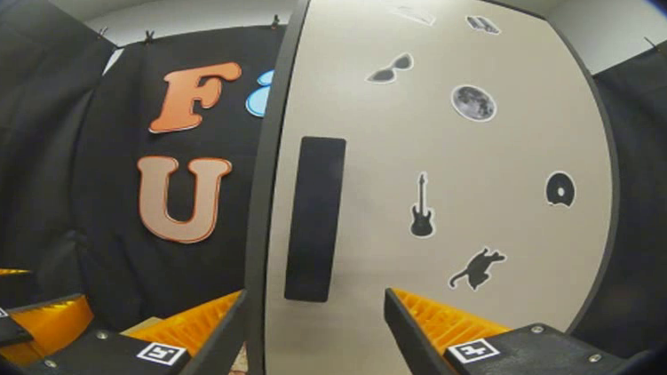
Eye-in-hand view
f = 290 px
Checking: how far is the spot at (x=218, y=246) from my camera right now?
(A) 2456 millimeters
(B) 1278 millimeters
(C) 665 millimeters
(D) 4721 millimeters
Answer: C
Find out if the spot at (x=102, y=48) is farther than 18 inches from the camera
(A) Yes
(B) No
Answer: A
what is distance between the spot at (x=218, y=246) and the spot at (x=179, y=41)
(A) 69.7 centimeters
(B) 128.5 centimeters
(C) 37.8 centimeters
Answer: A
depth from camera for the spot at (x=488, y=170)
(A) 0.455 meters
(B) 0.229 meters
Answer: B
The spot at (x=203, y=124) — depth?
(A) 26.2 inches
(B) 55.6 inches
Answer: A
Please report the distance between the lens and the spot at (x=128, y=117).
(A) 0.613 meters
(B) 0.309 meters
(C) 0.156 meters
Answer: A
